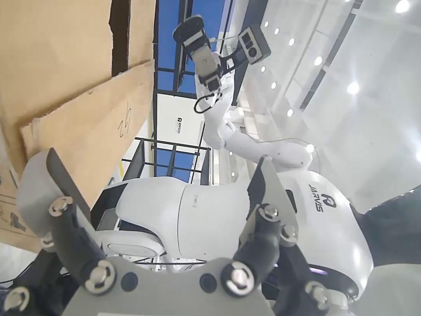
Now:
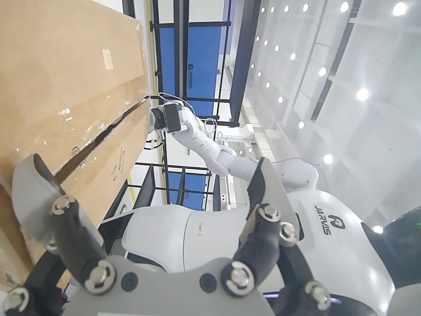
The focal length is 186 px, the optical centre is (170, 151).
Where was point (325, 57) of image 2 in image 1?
[323, 46]
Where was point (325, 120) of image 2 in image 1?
[313, 110]
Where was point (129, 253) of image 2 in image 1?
[122, 220]
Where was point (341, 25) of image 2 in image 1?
[343, 15]
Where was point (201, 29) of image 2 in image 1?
[206, 0]
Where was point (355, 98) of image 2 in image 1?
[345, 91]
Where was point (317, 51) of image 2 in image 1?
[316, 39]
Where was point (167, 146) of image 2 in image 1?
[158, 122]
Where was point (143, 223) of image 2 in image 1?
[138, 194]
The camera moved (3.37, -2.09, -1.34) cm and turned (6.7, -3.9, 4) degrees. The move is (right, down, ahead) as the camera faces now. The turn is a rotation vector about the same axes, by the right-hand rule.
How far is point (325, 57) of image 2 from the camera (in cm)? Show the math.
Same point in image 1: (323, 46)
Lens distortion: too large to triangulate
Estimated depth ≈ 369.0 cm
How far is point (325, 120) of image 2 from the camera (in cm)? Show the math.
Same point in image 1: (313, 110)
Lens distortion: too large to triangulate
Estimated depth ≈ 385.3 cm
